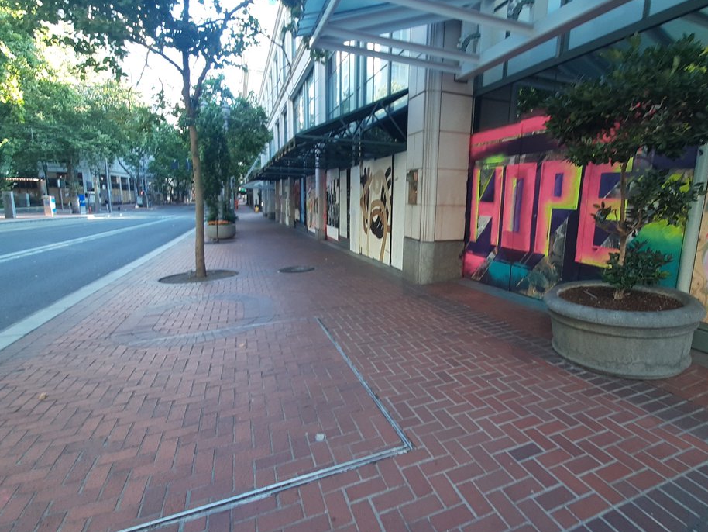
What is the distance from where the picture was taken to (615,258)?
158 inches

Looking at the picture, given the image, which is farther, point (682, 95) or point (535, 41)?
point (535, 41)

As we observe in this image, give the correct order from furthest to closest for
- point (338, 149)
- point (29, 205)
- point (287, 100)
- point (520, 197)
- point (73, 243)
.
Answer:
point (29, 205) > point (287, 100) > point (73, 243) > point (338, 149) > point (520, 197)

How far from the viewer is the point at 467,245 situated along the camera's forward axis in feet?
26.7

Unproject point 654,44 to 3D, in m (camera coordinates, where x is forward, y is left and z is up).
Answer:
(4.46, -3.67, 2.70)

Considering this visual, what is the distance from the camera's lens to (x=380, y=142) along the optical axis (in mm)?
9250

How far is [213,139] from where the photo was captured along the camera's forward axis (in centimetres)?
1670

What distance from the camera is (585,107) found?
3615mm

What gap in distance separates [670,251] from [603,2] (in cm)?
301

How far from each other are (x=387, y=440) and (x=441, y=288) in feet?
16.8

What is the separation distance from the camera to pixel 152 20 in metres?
7.58

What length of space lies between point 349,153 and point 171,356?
8.62 metres

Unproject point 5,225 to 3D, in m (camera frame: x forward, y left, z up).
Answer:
(25.33, 20.43, 2.39)

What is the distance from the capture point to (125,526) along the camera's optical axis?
7.52ft

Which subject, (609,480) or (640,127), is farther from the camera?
(640,127)

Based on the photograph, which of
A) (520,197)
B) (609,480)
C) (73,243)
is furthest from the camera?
(73,243)

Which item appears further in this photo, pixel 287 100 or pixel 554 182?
pixel 287 100

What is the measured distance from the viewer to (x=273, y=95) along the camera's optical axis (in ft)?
103

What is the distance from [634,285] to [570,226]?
1.89m

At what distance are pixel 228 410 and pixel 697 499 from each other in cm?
340

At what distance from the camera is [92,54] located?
8.09 m

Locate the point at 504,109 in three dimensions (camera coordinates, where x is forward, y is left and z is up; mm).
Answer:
(7075, -2836, 2906)

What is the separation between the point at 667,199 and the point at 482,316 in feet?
9.45
